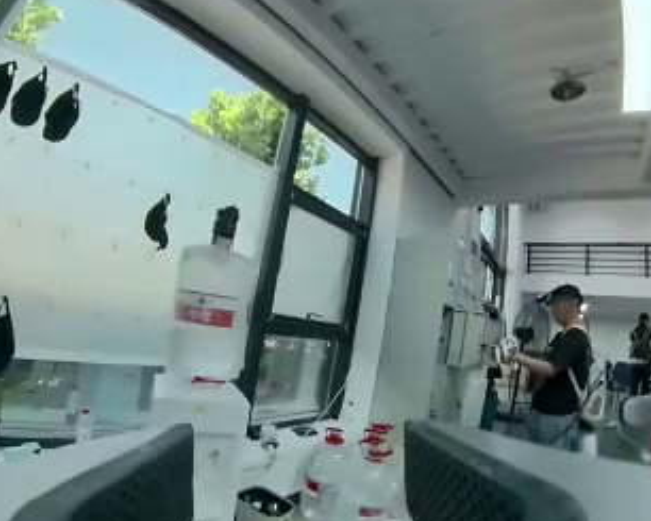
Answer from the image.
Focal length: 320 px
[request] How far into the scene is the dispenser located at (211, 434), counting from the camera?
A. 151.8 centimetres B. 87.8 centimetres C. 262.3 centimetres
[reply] B
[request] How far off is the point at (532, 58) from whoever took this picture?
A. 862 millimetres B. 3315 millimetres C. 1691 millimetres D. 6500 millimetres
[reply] C
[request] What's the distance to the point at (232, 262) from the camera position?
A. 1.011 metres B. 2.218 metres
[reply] A
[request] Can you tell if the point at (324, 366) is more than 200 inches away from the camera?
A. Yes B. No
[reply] B
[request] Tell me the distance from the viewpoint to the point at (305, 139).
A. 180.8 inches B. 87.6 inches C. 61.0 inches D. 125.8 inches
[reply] B
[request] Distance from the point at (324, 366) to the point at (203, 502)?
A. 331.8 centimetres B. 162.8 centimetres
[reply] B
